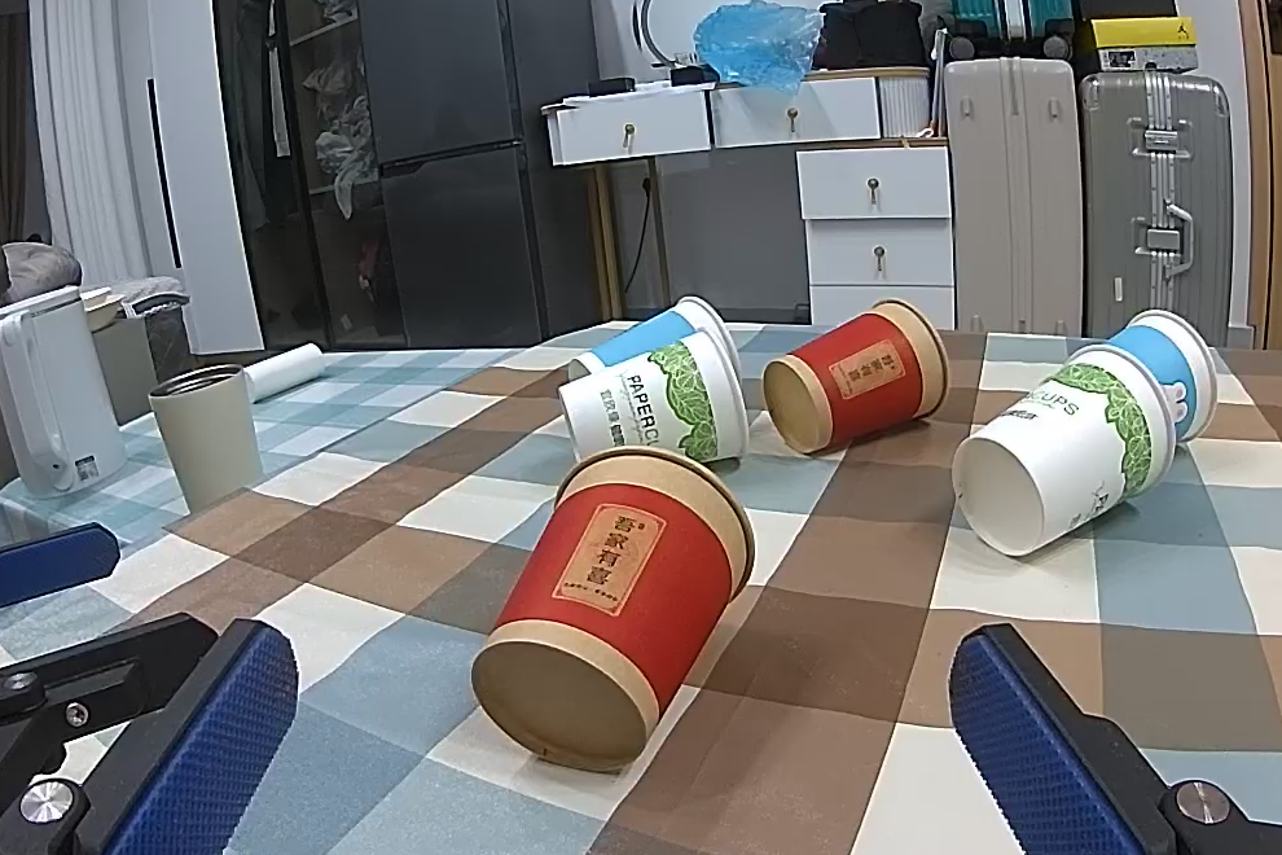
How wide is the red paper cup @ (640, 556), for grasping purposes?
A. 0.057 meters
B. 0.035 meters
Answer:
A.
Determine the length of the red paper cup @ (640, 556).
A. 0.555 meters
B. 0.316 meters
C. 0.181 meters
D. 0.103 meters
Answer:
D.
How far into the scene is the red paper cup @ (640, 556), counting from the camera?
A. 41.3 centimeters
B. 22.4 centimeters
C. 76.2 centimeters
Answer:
B.
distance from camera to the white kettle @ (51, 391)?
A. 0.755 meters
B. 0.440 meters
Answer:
A.
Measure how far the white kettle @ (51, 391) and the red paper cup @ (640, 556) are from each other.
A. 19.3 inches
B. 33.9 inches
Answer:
B.
